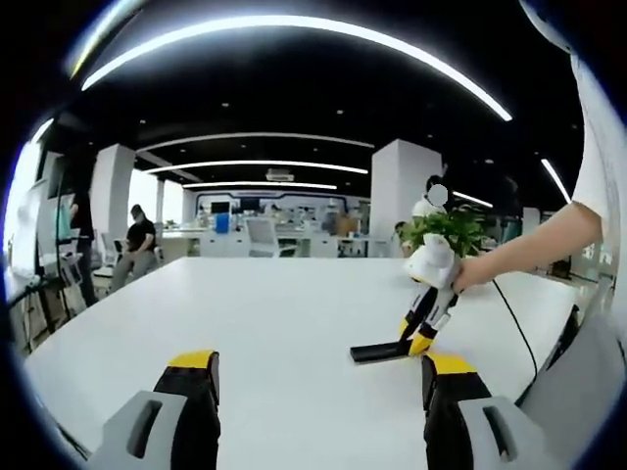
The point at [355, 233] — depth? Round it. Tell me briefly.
3.1 m from the camera.
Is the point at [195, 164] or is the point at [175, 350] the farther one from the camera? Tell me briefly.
That's the point at [195, 164].
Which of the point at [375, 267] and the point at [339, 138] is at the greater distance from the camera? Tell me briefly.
My answer is the point at [339, 138].
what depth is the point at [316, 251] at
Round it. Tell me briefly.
2.8 m, roughly.
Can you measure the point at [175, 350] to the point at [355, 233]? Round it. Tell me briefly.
About 3.0 m.
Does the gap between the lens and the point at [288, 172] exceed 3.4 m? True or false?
True.
